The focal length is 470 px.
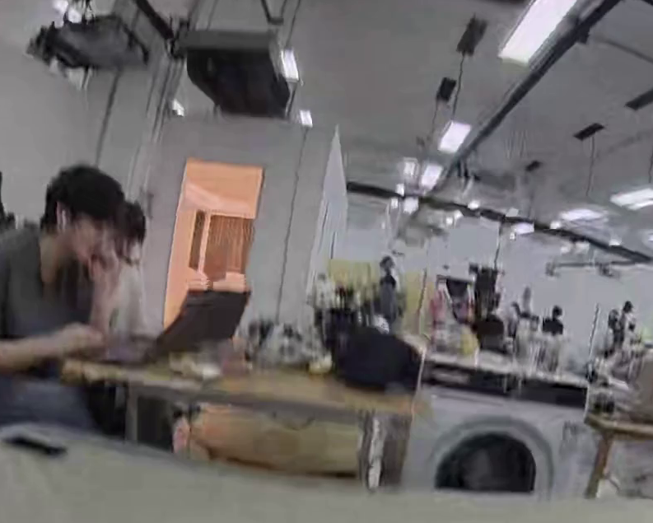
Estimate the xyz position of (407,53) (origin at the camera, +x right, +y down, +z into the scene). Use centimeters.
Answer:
(121.0, -356.3, 750.0)

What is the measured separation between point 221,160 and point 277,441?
534.4 centimetres

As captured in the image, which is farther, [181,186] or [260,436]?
[181,186]

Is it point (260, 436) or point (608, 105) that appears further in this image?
point (608, 105)

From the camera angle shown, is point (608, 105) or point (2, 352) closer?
point (2, 352)

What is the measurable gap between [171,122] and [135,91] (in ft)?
2.291

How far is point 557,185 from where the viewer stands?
843.2cm

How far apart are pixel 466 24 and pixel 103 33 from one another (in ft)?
15.797

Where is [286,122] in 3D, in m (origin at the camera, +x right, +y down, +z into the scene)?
(-0.562, -1.912, 6.351)

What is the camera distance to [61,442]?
3.153ft

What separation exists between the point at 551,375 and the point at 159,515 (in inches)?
47.98

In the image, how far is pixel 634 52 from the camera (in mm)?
5528

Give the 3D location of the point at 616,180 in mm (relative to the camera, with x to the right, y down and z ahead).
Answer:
(5098, -1752, 7466)

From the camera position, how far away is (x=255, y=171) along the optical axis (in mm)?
6384

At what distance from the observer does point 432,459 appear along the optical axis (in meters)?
1.331

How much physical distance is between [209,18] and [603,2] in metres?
4.771

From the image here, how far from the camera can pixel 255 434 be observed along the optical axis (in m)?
1.596

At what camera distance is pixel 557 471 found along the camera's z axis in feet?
4.278

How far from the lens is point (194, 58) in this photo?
16.516 feet

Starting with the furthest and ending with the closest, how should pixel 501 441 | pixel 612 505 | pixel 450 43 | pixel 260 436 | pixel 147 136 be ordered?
pixel 450 43 > pixel 147 136 > pixel 260 436 > pixel 501 441 > pixel 612 505

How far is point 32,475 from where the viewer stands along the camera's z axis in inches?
30.27

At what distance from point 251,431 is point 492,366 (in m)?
0.882

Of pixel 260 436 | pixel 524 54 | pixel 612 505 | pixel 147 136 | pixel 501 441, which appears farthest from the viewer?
pixel 147 136
